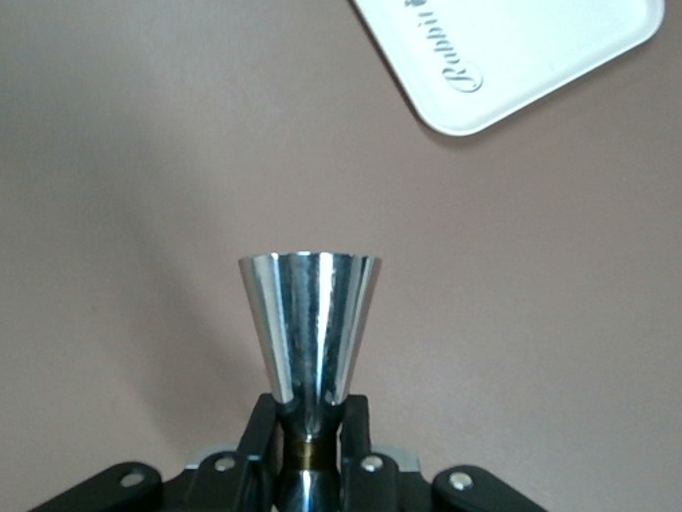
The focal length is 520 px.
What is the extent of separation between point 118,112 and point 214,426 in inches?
9.21

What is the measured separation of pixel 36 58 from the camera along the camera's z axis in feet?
1.21

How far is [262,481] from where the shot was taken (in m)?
0.13

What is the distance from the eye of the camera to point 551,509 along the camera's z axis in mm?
379

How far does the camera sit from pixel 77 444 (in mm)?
356

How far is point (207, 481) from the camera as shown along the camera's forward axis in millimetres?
113

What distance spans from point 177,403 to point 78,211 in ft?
0.50

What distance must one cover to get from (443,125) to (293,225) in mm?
135

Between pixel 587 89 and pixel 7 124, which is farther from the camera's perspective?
pixel 587 89

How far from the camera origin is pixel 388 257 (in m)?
0.38

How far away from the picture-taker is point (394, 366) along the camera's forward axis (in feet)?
1.24

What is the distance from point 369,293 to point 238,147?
26.6 cm

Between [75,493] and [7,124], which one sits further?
[7,124]

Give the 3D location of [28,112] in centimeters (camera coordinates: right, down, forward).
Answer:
(-22.2, -10.2, 36.7)

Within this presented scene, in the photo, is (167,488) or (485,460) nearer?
(167,488)

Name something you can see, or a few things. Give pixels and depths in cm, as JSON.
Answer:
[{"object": "steel jigger", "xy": [308, 325], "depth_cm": 13.2}]

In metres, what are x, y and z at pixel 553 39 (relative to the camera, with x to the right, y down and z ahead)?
(0.167, -0.169, 0.401)

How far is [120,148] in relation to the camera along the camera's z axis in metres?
0.37
